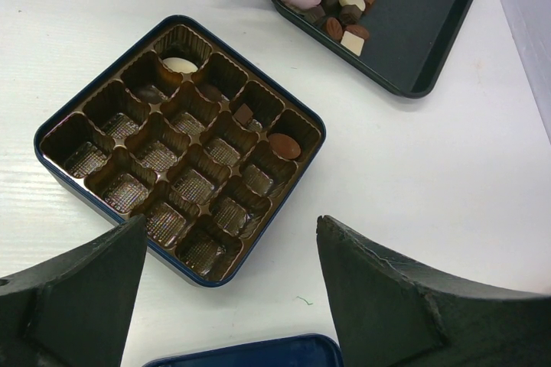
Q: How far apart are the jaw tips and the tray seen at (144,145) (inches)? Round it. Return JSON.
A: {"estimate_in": 7}
